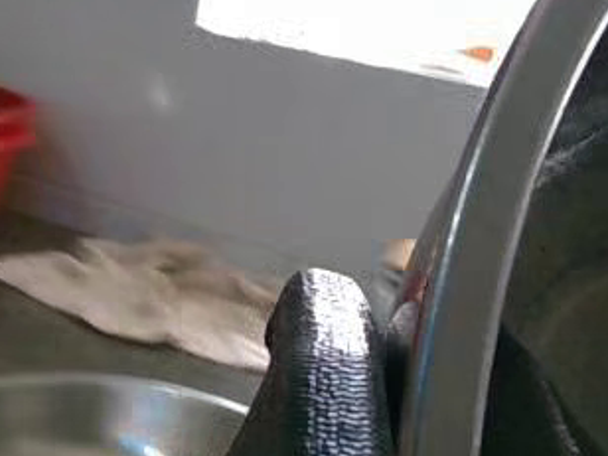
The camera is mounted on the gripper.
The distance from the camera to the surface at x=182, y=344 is 18.9 inches.
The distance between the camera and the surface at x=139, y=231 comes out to 25.9 inches.
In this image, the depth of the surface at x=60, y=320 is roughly 19.2 inches.
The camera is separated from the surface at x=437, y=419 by 2.5 inches.
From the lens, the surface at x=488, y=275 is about 2.6 inches away.
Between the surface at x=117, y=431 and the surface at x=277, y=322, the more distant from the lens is the surface at x=117, y=431.
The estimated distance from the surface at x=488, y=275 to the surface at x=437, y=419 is 0.5 inches.
